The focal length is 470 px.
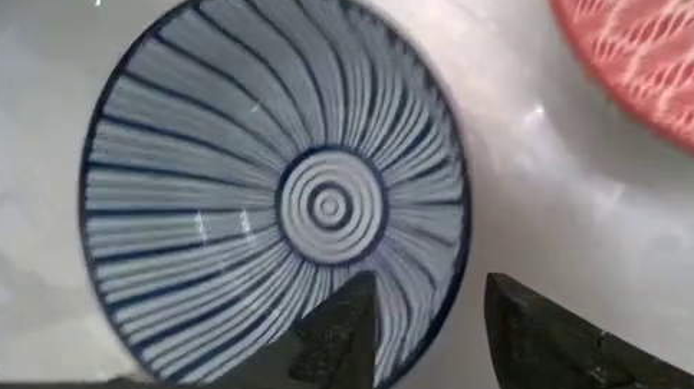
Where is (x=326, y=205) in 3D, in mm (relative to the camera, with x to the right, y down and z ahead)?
(-7, 4, 176)

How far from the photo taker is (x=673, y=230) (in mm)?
129

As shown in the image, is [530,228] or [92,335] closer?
[530,228]

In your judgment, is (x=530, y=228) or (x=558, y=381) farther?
(x=530, y=228)

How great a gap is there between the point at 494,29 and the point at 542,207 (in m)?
0.061

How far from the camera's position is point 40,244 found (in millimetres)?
241

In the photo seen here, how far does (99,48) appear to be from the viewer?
0.229 metres

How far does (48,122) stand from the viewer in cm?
24.2

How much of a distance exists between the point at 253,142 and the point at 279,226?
33 mm

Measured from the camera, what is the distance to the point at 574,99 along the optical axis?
142mm

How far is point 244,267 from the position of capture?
0.604ft

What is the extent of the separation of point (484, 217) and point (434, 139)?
0.031 m

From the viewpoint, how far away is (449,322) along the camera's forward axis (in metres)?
0.156

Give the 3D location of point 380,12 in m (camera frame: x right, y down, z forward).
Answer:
(0.012, -0.065, 0.169)

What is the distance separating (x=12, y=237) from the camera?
248mm

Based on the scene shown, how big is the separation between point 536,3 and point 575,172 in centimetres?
5.7

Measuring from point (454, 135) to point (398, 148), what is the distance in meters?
0.020

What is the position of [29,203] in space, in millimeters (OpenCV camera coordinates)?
(-158, 5, 245)

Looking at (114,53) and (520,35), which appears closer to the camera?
(520,35)

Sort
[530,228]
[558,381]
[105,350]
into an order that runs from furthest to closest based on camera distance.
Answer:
[105,350] → [530,228] → [558,381]

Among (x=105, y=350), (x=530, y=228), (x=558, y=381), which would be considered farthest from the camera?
(x=105, y=350)

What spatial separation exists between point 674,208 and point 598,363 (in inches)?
3.77

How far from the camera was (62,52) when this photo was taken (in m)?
0.239
